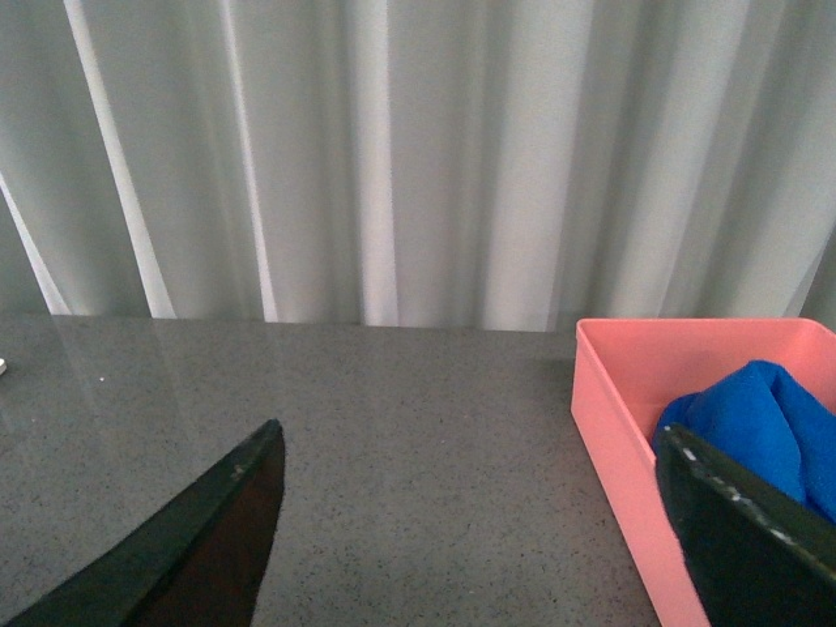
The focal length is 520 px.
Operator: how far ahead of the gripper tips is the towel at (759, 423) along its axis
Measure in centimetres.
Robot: 23.3 centimetres
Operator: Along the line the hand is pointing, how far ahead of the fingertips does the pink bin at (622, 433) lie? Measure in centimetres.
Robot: 22.4 centimetres
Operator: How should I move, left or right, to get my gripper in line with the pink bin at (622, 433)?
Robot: Right
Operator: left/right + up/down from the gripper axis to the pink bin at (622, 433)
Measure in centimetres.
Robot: Right by 14.7 centimetres and down by 20.3 centimetres
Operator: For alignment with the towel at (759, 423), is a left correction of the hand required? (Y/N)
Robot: N
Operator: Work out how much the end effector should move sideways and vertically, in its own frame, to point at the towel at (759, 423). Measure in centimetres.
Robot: Right by 25.8 centimetres and down by 20.2 centimetres
